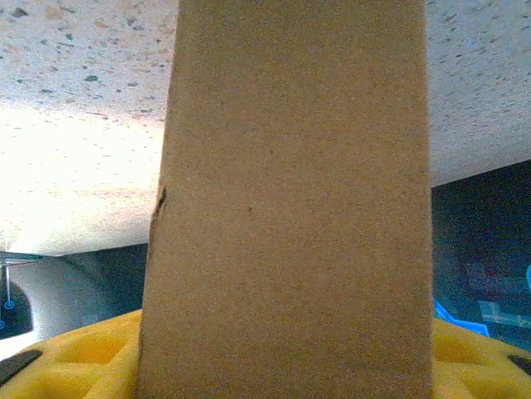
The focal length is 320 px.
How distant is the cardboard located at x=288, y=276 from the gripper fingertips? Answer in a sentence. The straight-line distance between the gripper tips and the cardboard located at x=288, y=276 is 0.047 meters.
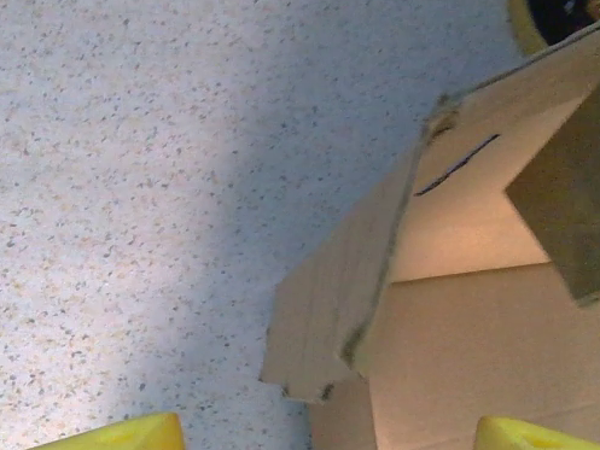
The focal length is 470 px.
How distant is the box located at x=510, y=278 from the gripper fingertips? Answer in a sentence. The straight-line distance between the gripper tips and the box located at x=510, y=278 is 0.287 meters.
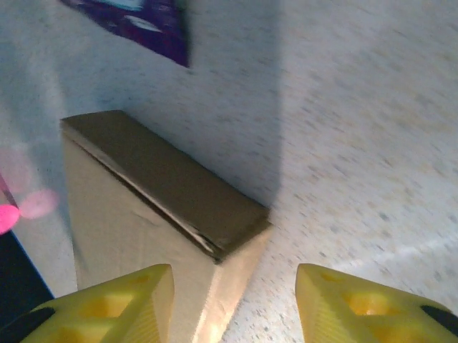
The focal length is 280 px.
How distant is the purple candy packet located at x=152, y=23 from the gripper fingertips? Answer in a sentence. The straight-line distance between the gripper tips and the purple candy packet located at x=152, y=23 is 0.154 meters.
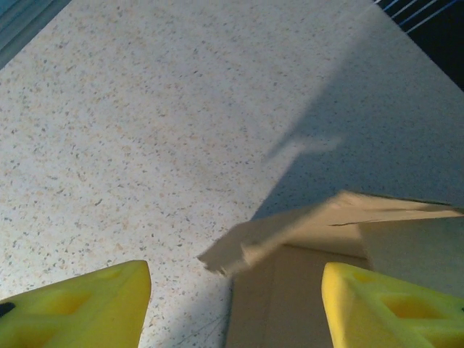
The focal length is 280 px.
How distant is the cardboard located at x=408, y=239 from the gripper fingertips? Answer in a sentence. The straight-line distance between the gripper tips and the cardboard located at x=408, y=239 is 0.087 meters.
